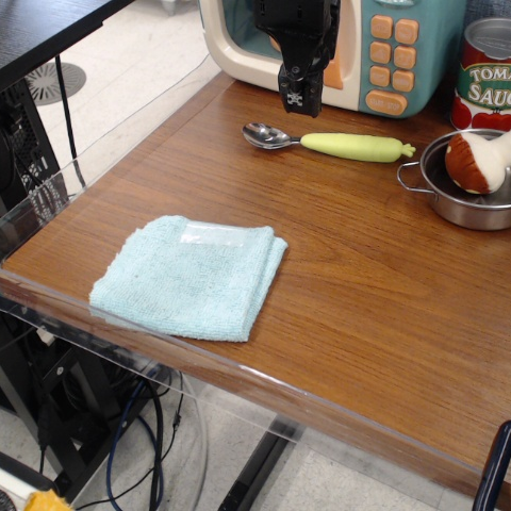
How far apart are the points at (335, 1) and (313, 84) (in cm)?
7.7
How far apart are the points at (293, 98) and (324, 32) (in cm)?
4.9
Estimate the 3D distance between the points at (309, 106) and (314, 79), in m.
0.04
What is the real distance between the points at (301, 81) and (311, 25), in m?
0.04
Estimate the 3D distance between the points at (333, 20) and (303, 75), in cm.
7.9
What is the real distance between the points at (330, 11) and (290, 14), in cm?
5.9
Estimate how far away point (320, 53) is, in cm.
51.4
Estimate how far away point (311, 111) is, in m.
0.48
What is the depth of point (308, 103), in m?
0.48
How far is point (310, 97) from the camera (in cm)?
45.6
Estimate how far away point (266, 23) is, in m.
0.44
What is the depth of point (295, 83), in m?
0.43
